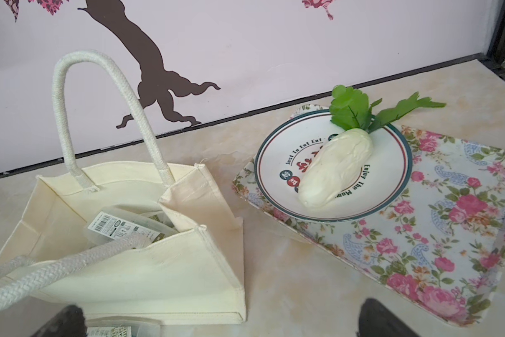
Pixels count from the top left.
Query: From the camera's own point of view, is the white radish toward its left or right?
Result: right
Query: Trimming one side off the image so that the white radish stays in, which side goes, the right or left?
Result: left
